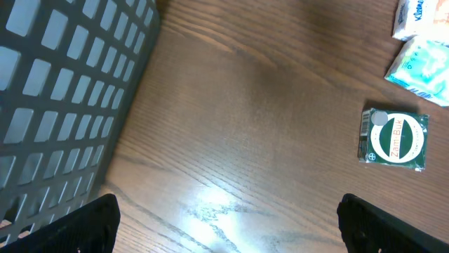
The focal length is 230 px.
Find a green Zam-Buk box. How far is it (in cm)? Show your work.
Pixel: (393, 130)
Endpoints: (390, 164), (397, 111)
Span in pixels = √((397 − 390)² + (164 − 111)²) = 53 px
Real span ≈ 6.0 cm
Depth = focal length × real span ÷ span in pixels = 230 × 6.0 ÷ 53 = 26.0 cm
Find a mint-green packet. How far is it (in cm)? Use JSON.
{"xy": [418, 72], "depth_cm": 25.2}
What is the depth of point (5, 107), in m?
0.142
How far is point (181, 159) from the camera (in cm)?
31.2
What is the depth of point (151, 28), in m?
0.291
